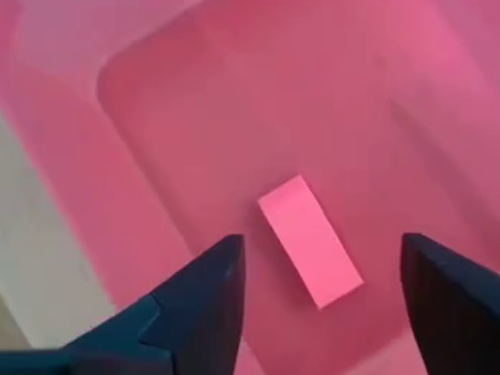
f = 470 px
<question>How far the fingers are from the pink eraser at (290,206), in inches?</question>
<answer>3.2</answer>
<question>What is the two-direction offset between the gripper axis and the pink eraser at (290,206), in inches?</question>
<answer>left by 0.3, down by 0.9</answer>
